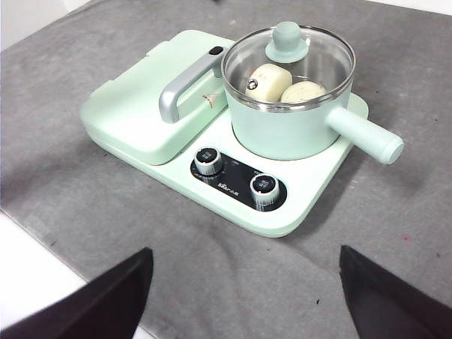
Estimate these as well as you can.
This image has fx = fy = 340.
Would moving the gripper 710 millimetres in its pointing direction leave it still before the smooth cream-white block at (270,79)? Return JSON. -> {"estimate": false}
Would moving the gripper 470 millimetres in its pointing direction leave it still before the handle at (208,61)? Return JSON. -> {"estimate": false}
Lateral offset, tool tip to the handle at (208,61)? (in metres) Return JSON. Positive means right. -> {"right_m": -0.050}
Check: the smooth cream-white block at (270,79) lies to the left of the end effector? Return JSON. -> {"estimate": false}
